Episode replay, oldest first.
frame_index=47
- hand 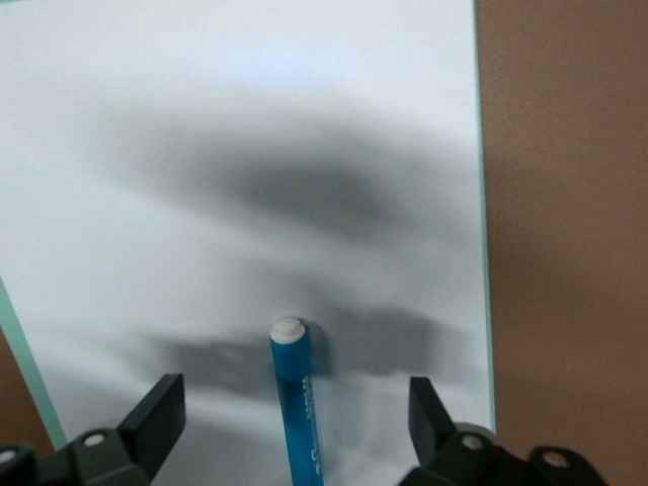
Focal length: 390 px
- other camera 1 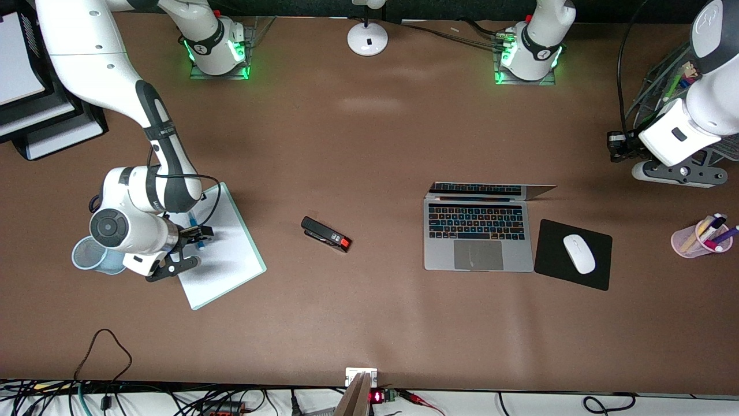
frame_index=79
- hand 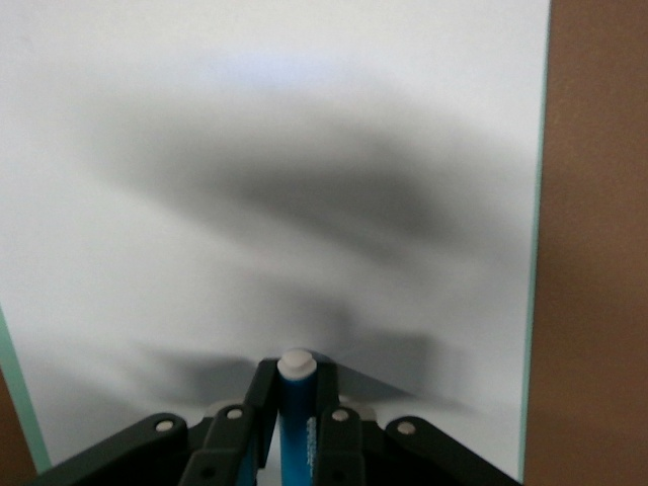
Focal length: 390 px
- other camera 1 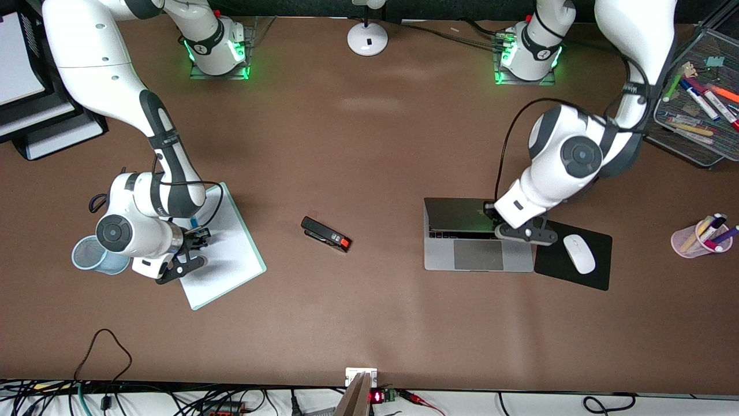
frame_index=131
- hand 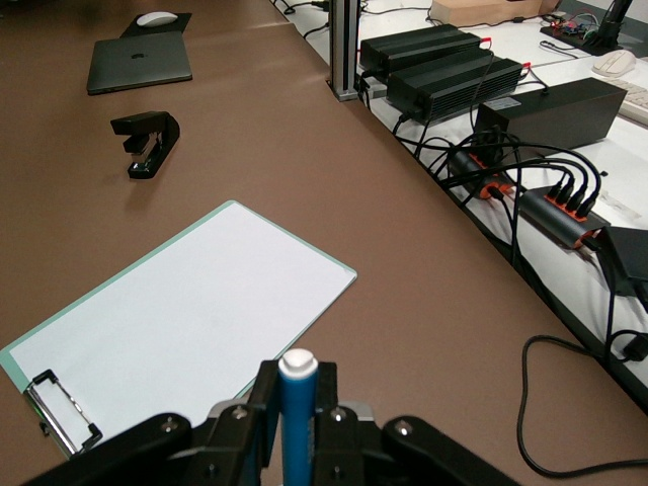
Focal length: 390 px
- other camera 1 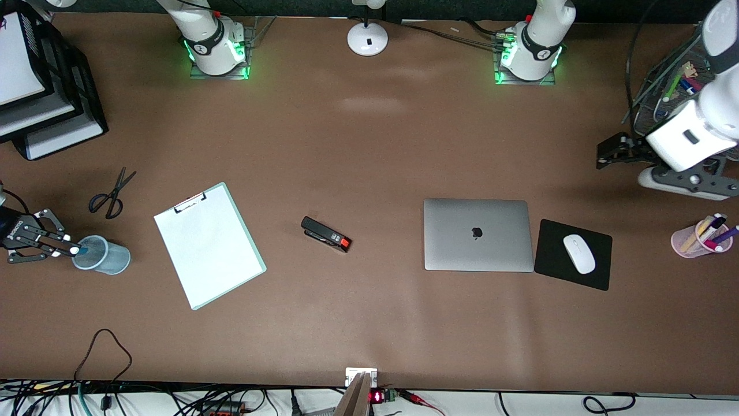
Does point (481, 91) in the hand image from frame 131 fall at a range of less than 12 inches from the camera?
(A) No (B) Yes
(A)

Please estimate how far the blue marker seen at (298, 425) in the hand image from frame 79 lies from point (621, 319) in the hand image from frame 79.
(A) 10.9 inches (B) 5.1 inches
(B)

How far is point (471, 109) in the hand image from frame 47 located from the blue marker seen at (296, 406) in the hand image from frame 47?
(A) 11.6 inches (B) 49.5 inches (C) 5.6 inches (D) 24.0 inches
(C)

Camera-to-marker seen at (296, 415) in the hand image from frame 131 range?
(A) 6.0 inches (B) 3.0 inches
(A)

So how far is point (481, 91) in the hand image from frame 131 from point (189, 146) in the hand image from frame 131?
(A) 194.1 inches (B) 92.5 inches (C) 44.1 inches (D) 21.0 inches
(D)

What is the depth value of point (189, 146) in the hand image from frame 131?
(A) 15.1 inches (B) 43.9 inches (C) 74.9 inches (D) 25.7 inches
(D)

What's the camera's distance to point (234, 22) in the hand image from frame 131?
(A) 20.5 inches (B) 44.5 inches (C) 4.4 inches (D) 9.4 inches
(B)

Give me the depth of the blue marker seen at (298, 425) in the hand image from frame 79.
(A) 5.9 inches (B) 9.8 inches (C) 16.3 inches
(A)

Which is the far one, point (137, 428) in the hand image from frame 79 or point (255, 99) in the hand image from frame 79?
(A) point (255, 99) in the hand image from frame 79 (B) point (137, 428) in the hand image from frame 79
(A)

